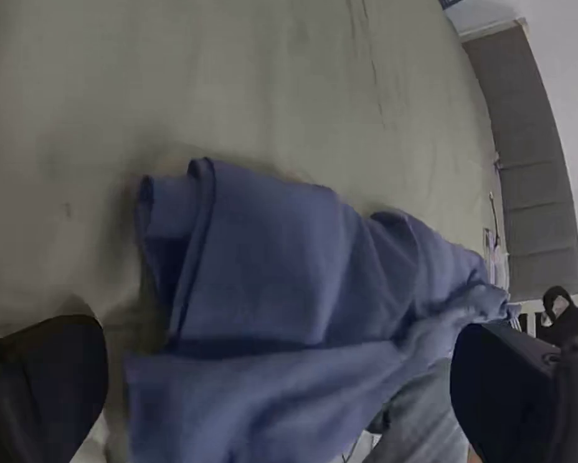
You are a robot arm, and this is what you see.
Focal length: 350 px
(1) how far past point x=127, y=27 is point x=477, y=47, depth-wise
Solution: 114.1 cm
(2) Has point x=266, y=125 got more than 7.1 cm of space between it and the camera?
Solution: yes
(3) What's the depth of point x=258, y=53 in this frame?
Solution: 16.9 cm
(4) Find the depth of point x=462, y=184.
Solution: 64.0 cm
